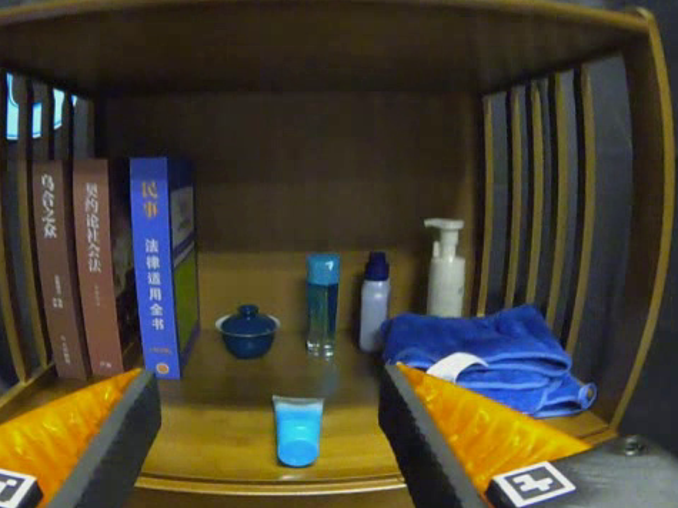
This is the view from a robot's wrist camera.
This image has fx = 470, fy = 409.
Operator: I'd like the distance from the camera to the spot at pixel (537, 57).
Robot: Its depth is about 37.7 centimeters.
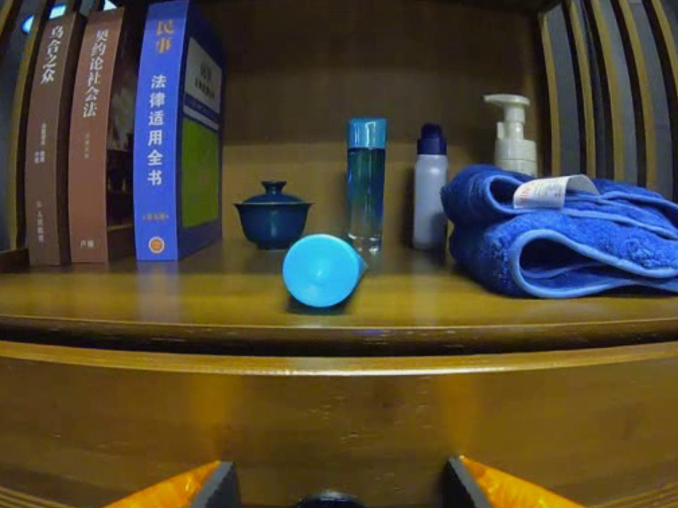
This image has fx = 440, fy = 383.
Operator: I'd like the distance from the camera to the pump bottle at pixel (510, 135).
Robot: Its depth is about 41.9 centimeters.
